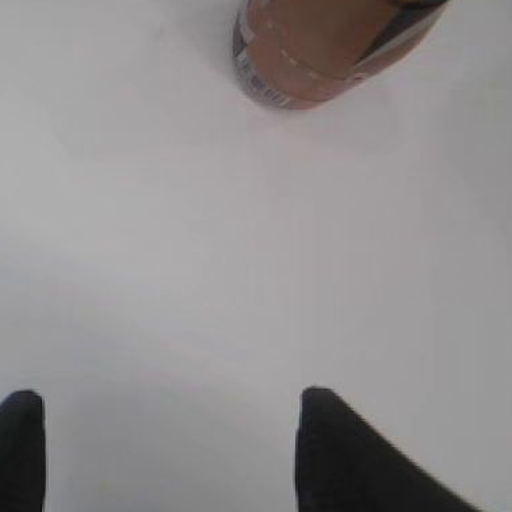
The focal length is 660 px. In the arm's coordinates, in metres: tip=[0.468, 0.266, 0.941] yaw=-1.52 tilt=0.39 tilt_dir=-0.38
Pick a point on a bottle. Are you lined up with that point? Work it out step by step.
Bottle: pixel (324, 23)
Going straight down, the gripper lands at: (99, 332)
Gap right in the picture: about 0.065 m
Gap up in the picture: about 0.109 m
Picture right, in the arm's axes = (cos(yaw), sin(yaw)) = (cos(-1.52), sin(-1.52)) = (0.051, -0.999)
Picture up, in the arm's axes = (-sin(yaw), cos(yaw)) = (0.999, 0.051)
Move = gap right * picture right + gap up * picture up = 0.065 * (0.051, -0.999) + 0.109 * (0.999, 0.051) = (0.112, -0.059) m
Goal = tip + move = (0.468, 0.266) + (0.112, -0.059) = (0.580, 0.207) m
Distance to move = sqrt(0.112^2 + (-0.059)^2) = 0.127 m
Lined up (within 0.02 m)? 0.127 >= 0.02, so no
